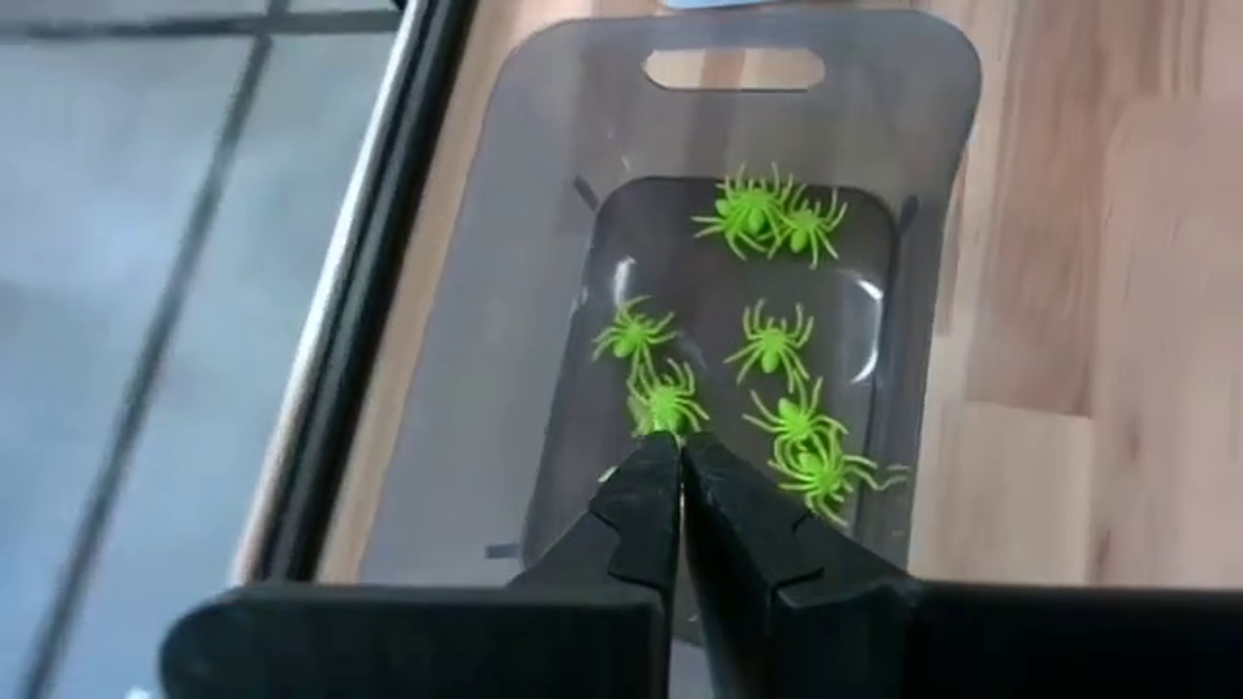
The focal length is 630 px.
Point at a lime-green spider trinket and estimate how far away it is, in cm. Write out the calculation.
Position in the image: (808, 224)
Edges: (781, 217), (834, 231)
Apparent span = √((834 - 781)² + (231 - 217)²) = 55 px
True span ≈ 2.0 cm
Depth = focal length · true span / apparent span = 630 · 2.0 / 55 = 22.9 cm
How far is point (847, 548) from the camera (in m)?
0.067
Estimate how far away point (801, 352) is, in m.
0.228
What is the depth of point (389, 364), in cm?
28.2
